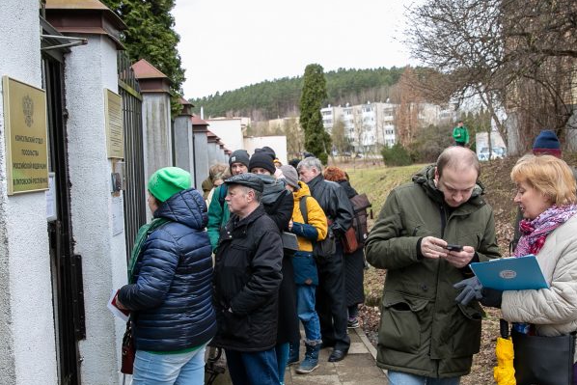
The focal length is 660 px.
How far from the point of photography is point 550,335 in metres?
2.92

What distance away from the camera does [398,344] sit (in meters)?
3.33

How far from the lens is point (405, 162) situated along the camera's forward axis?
3666cm

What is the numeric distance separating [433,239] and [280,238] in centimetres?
132

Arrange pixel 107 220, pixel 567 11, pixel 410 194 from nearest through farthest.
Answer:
pixel 410 194, pixel 107 220, pixel 567 11

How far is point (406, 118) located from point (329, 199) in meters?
45.6

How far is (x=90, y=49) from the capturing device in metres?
4.15

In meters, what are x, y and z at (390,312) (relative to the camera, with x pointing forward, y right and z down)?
(3.41, 0.53, 0.62)

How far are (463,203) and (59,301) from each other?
8.02ft

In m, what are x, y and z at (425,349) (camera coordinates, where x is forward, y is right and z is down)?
(3.31, 0.69, 0.79)

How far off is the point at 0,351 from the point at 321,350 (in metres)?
4.55

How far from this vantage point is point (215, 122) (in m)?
47.8

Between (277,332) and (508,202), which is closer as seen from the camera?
(277,332)

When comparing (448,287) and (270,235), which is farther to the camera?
(270,235)

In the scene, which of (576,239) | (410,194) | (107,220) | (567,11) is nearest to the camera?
(576,239)

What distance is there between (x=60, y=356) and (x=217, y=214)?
181cm

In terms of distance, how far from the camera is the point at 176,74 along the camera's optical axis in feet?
37.0

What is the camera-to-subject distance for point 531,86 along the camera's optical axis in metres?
14.3

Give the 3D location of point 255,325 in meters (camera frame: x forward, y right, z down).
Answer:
(4.28, -0.22, 0.87)

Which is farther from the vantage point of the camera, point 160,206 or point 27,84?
point 160,206

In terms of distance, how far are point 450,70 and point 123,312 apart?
10.3 meters

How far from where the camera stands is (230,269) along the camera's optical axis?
4.26 metres

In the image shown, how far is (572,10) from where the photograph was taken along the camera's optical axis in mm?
10537
